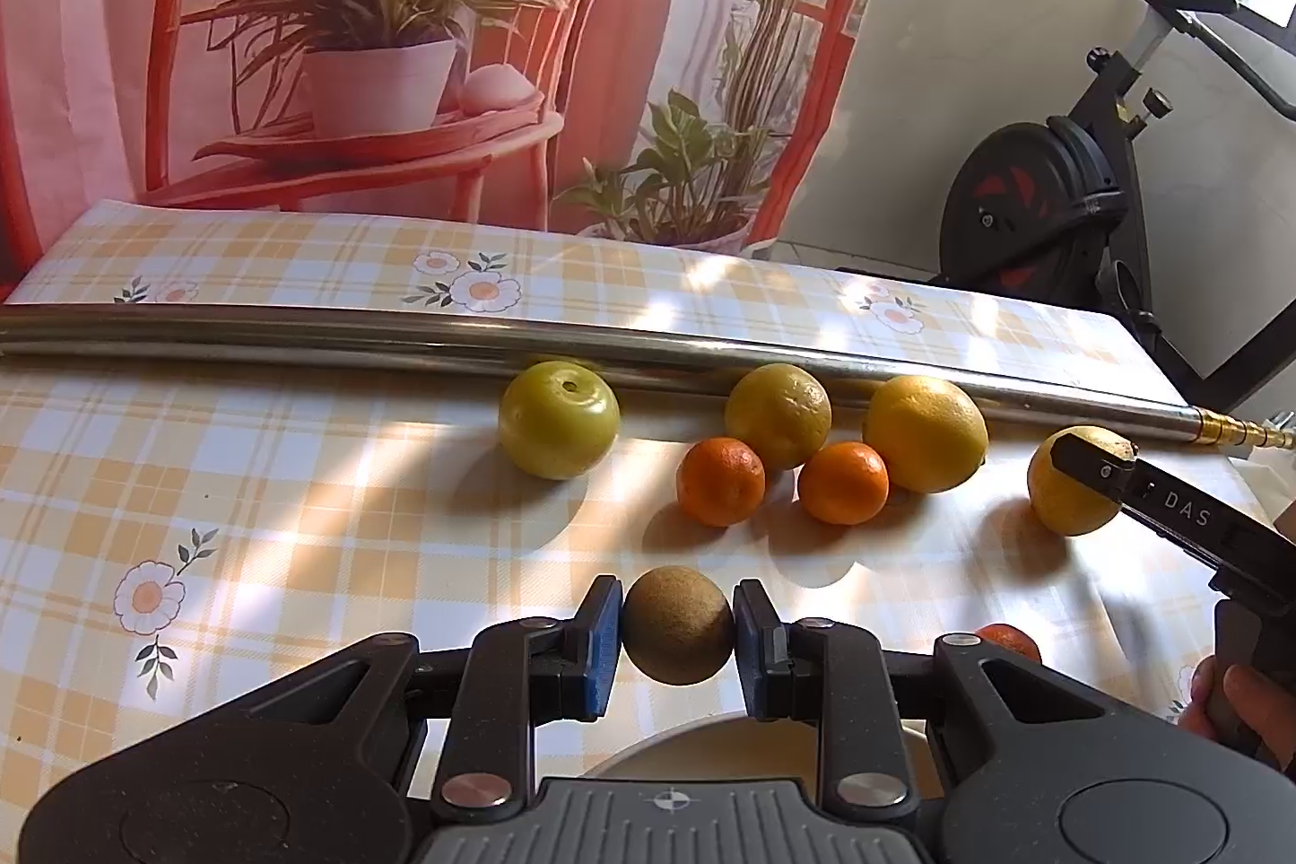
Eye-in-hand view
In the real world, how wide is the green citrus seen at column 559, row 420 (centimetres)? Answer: Around 4.7 cm across.
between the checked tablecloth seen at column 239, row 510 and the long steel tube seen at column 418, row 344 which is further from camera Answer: The long steel tube is farther.
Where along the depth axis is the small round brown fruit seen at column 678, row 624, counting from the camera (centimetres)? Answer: Close to 13.5 cm.
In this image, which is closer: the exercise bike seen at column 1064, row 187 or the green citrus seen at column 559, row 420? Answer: The green citrus is closest.
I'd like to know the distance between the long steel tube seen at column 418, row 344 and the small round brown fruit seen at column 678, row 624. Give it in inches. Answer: Estimated: 7.6 in.
